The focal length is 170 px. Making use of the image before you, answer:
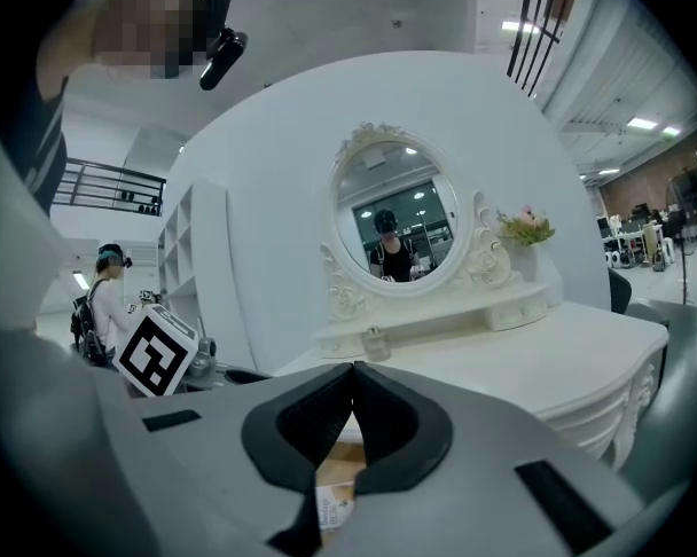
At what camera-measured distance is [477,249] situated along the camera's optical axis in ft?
1.50

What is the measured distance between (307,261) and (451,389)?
0.71 meters

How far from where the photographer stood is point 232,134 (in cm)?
103.8

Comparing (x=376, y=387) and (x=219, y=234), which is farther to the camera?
(x=219, y=234)

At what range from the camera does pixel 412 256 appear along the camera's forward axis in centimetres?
57.4

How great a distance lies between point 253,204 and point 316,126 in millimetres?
538

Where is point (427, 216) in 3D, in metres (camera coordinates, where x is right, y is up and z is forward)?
(0.271, 0.217, 0.549)

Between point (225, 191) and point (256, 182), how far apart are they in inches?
13.88

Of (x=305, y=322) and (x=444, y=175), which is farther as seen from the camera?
(x=305, y=322)

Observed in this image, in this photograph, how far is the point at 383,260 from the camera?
61.2 centimetres

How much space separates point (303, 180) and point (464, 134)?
69.4cm

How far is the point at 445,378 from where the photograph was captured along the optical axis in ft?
0.91

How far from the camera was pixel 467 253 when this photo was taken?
0.47m

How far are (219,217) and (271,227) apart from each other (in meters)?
0.48

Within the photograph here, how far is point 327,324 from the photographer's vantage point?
27.09 inches

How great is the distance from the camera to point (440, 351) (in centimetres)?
38.9

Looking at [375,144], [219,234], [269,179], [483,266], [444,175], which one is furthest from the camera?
[219,234]

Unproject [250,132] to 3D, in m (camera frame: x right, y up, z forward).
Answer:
(-0.704, 1.037, 0.922)

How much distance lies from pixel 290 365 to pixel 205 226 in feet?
3.07

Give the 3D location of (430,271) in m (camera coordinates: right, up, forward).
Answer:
(0.273, 0.025, 0.543)

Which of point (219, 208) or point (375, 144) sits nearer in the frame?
point (375, 144)

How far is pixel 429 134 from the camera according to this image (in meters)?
0.49

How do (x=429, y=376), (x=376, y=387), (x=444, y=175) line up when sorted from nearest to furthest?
(x=376, y=387), (x=429, y=376), (x=444, y=175)
